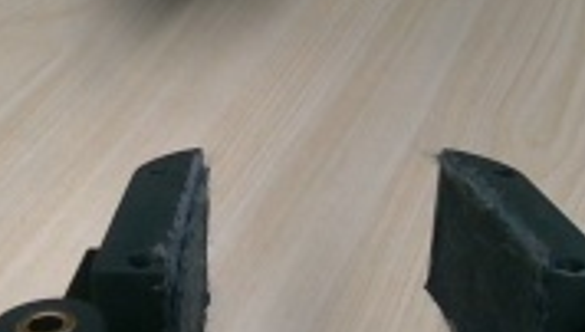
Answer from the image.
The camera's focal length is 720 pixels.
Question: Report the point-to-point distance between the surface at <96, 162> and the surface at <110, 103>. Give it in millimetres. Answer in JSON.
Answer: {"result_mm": 25}

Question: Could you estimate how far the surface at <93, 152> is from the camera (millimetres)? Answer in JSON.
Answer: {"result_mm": 219}

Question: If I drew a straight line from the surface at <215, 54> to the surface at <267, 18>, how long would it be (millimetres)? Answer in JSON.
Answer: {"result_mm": 26}

